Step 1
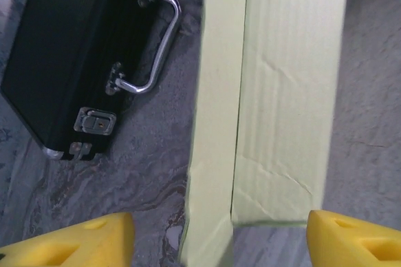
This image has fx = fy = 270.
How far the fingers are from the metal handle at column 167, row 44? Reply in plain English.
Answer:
I estimate 0.216 m.
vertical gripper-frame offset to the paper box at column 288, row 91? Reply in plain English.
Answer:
Approximately 0.040 m up.
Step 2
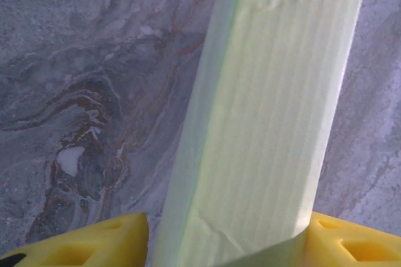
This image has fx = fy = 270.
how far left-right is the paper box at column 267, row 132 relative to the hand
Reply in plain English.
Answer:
I'd say 0.012 m right.
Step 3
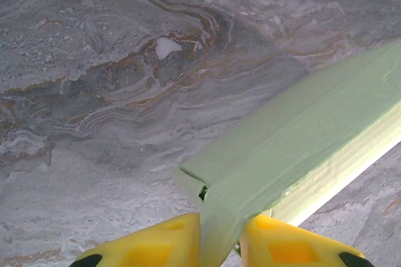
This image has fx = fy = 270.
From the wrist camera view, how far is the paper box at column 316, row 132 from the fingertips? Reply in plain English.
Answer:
The gap is 0.054 m.
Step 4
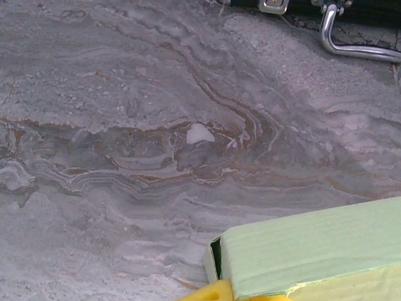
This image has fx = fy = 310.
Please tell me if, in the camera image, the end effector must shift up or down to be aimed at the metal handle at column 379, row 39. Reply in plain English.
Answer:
Up from the camera's view.
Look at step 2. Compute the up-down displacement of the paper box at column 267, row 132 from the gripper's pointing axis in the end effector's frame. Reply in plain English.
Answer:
Moving 0.040 m up aligns it.
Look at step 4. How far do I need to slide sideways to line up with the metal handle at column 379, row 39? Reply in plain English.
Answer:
0.142 m right, roughly.
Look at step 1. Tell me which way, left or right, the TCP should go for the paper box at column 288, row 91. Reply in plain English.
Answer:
right
